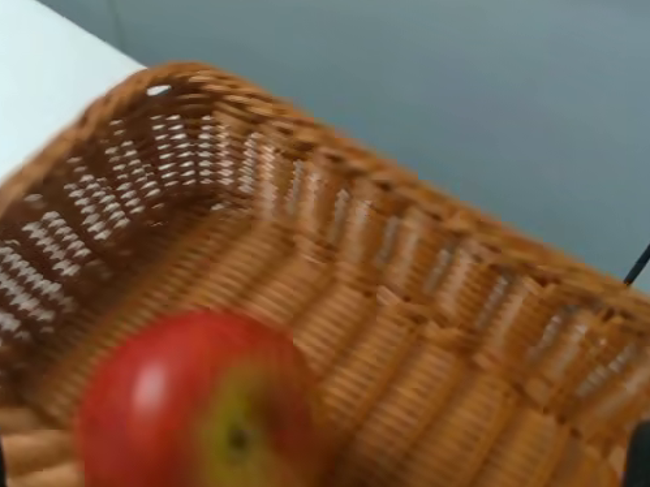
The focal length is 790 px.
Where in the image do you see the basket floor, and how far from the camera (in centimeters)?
(423, 425), 34.8 centimeters

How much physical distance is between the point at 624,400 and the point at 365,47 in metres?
0.341

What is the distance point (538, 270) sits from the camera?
333mm

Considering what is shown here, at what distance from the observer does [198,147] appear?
1.287 ft

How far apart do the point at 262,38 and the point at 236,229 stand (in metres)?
0.288

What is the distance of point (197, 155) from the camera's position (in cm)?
39.5

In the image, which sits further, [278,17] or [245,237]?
[278,17]

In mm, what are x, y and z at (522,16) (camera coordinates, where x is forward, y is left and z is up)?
(504, -123, 142)

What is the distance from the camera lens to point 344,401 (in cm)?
35.0

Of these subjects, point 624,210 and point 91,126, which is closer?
point 91,126

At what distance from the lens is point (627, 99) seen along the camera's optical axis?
1.671ft

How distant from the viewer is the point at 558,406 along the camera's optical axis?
13.87 inches

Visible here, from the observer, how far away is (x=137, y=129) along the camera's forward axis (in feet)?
1.209

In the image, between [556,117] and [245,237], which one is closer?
[245,237]

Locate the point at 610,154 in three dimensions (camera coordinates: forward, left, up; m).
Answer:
(0.548, -0.193, 0.060)

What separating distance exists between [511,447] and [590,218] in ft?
0.986

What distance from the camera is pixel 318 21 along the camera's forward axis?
0.597 metres

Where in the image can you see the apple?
(201, 431)

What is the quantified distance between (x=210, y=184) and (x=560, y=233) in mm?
331
